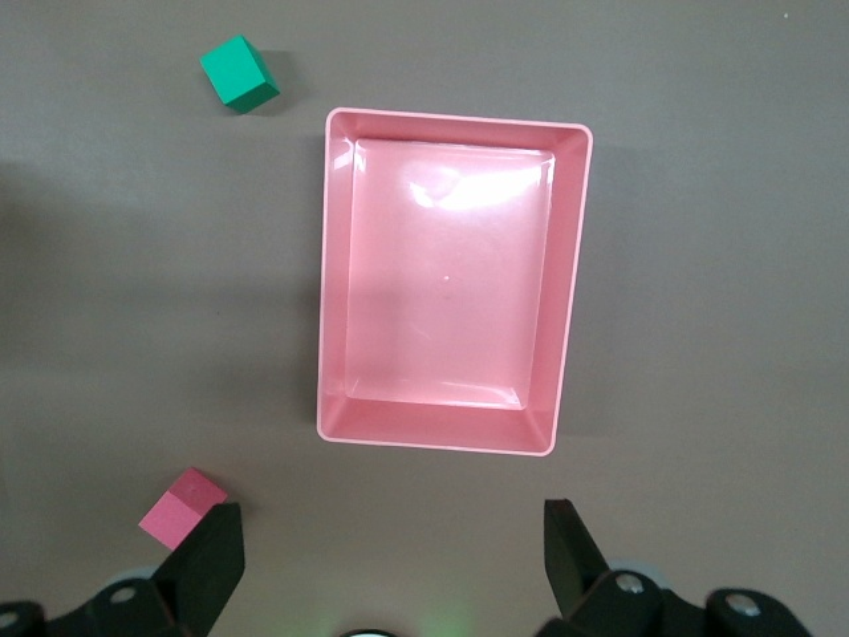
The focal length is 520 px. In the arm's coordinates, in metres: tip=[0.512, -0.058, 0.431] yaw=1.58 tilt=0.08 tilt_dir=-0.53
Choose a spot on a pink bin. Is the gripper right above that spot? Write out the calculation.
Pink bin: at (333, 279)
Where the gripper would land: (430, 302)
Error right in the image ≈ -0.100 m
Error up in the image ≈ 0.032 m
Image right, in the arm's axes = (cos(yaw), sin(yaw)) = (cos(1.58), sin(1.58)) = (-0.009, 1.000)
Image up, in the arm's axes = (-sin(yaw), cos(yaw)) = (-1.000, -0.009)
Move = error right × image right + error up × image up = -0.100 × (-0.009, 1.000) + 0.032 × (-1.000, -0.009) = (-0.031, -0.100) m
New position = tip + move = (0.512, -0.058) + (-0.031, -0.100) = (0.481, -0.158) m
Distance to move = √((-0.031)² + (-0.100)²) = 0.105 m
Lined up (within 0.02 m)? 0.105 ≥ 0.02, so no
